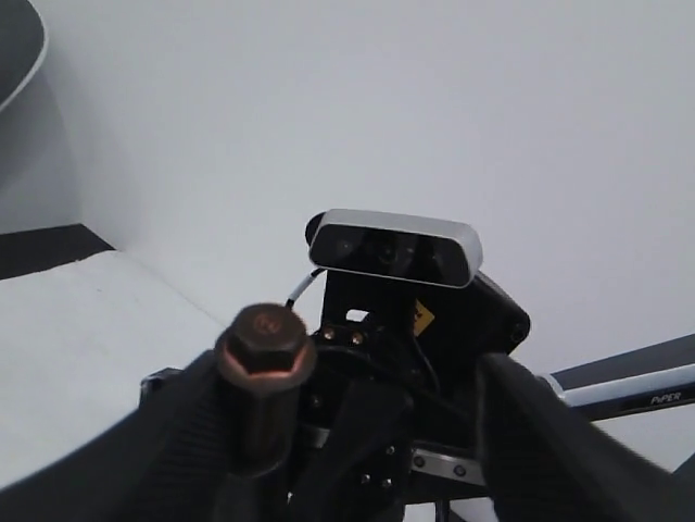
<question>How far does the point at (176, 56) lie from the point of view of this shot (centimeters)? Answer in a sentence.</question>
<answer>The point at (176, 56) has a depth from the camera of 59.1cm.</answer>
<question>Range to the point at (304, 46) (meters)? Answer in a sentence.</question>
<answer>Seen from the camera, the point at (304, 46) lies at a depth of 0.556m.</answer>
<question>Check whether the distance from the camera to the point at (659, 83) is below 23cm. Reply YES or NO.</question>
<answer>NO</answer>
